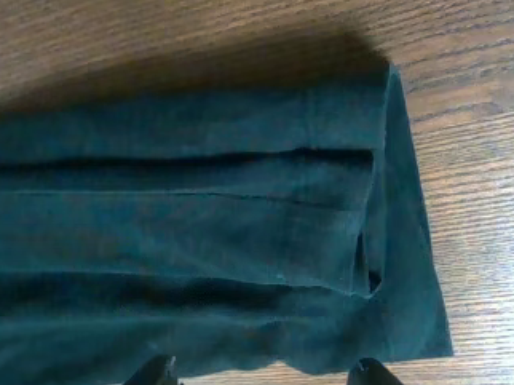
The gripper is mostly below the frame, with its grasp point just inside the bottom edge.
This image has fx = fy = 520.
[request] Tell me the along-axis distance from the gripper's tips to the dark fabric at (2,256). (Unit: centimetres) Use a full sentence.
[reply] Ignoring sideways offset, the dark fabric at (2,256) is ahead of the fingertips along the gripper's pointing direction by 11.2 centimetres.
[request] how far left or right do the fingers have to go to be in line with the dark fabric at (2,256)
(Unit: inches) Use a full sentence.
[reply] Lining my fingers up with the dark fabric at (2,256) takes a sideways move of 4.3 inches left.
